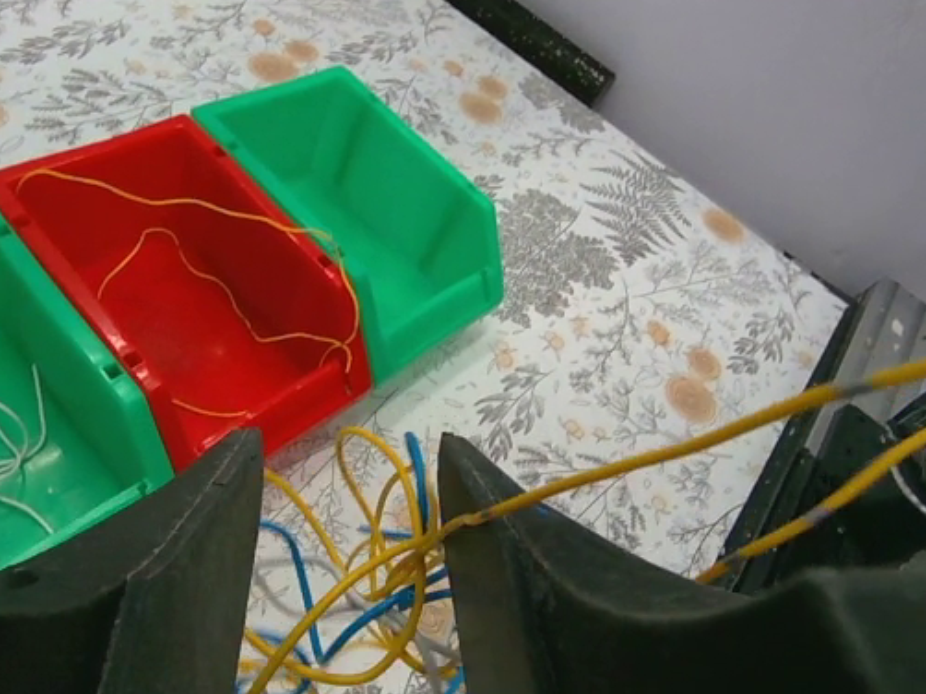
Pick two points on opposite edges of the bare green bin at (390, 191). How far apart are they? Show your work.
True span ~ 18.5 cm
Edges: (290, 82), (458, 329)
Apparent span = sqrt((458 - 290)**2 + (329 - 82)**2) = 299 px
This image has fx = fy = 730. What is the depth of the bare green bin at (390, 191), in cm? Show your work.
Distance = focal length * true span / apparent span = 730 * 18.5 / 299 = 45.2 cm
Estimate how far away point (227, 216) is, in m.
0.40
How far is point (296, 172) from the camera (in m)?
0.51
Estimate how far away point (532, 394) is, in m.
0.46
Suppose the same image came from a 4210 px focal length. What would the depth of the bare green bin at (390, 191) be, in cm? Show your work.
Distance = focal length * true span / apparent span = 4210 * 18.5 / 299 = 260.5 cm
